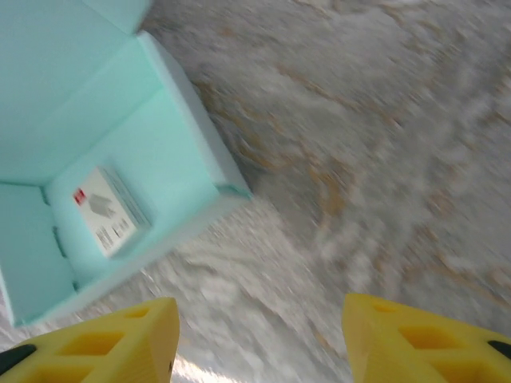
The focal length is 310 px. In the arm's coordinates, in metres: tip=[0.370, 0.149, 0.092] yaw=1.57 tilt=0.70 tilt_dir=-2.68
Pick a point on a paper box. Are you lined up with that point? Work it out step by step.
Paper box: at (94, 95)
Where the gripper would land if it went straight down: (310, 280)
Gap right in the image ≈ -0.121 m
Gap up in the image ≈ 0.113 m
Image right, in the arm's axes = (cos(yaw), sin(yaw)) = (cos(1.57), sin(1.57)) = (0.001, 1.000)
Image up, in the arm's axes = (-sin(yaw), cos(yaw)) = (-1.000, 0.001)
Move = gap right * image right + gap up * image up = -0.121 * (0.001, 1.000) + 0.113 * (-1.000, 0.001) = (-0.113, -0.121) m
Target = tip + move = (0.370, 0.149) + (-0.113, -0.121) = (0.257, 0.028) m
Distance to move = sqrt((-0.113)^2 + (-0.121)^2) = 0.166 m
Lined up (within 0.02 m)? 0.166 >= 0.02, so no
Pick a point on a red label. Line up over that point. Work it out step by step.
Red label: at (78, 195)
Where the gripper would land if it went straight down: (310, 280)
Gap right in the image ≈ -0.147 m
Gap up in the image ≈ 0.054 m
Image right, in the arm's axes = (cos(yaw), sin(yaw)) = (cos(1.57), sin(1.57)) = (0.001, 1.000)
Image up, in the arm's axes = (-sin(yaw), cos(yaw)) = (-1.000, 0.001)
Move = gap right * image right + gap up * image up = -0.147 * (0.001, 1.000) + 0.054 * (-1.000, 0.001) = (-0.054, -0.147) m
Target = tip + move = (0.370, 0.149) + (-0.054, -0.147) = (0.316, 0.002) m
Distance to move = sqrt((-0.054)^2 + (-0.147)^2) = 0.157 m
Lined up before the move (within 0.02 m)? 0.157 >= 0.02, so no
